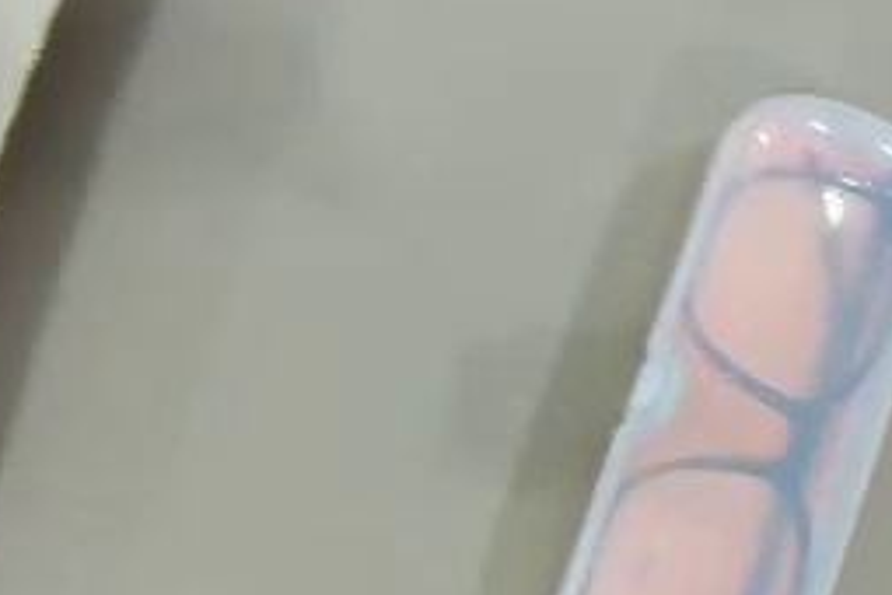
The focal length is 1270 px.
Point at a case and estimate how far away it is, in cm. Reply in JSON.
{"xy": [750, 432], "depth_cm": 31.6}
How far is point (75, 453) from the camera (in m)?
0.28
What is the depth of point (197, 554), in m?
0.29
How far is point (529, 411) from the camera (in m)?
0.30
